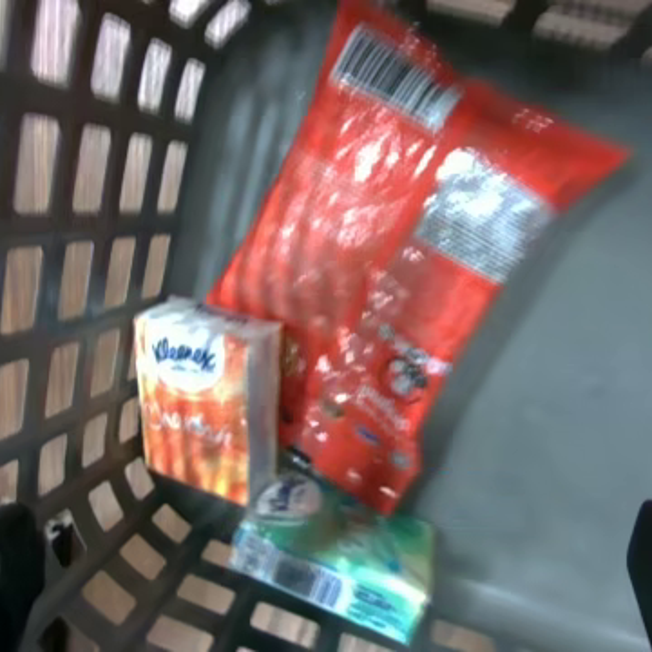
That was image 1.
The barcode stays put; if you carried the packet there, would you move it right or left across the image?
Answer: Right.
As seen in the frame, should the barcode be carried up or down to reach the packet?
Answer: Down.
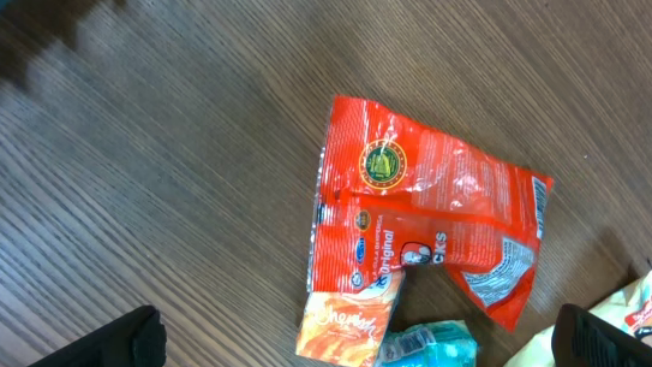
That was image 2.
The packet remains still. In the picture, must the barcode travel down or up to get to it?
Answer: Up.
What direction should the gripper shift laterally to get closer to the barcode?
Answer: Right.
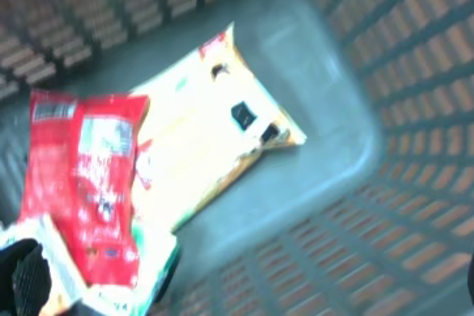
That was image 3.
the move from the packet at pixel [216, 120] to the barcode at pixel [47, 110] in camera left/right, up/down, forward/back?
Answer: 14.8 centimetres to the left / 0.9 centimetres up / 0.7 centimetres back.
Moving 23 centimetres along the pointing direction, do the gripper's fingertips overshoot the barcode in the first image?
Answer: Yes.
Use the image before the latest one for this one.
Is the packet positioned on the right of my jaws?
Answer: Yes.
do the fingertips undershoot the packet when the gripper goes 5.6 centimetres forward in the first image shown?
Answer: Yes.
